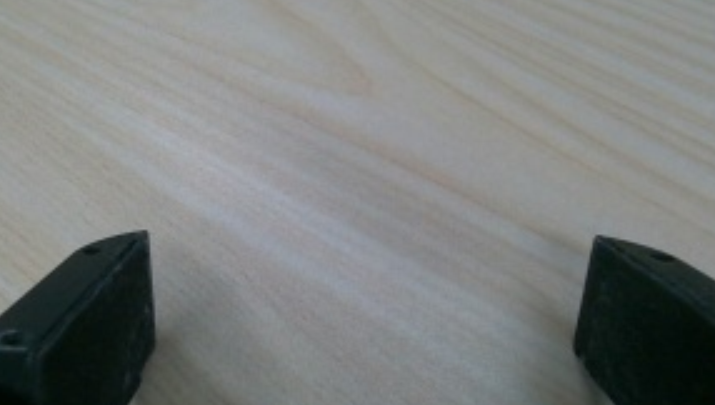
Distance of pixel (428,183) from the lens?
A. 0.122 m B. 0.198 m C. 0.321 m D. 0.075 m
A
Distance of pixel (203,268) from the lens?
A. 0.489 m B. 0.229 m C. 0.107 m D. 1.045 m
C
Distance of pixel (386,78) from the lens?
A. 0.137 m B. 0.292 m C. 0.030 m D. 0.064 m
A
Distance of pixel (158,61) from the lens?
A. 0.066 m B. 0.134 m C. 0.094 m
B
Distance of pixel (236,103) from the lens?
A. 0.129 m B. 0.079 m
A
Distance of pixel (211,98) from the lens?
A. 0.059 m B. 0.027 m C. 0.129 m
C
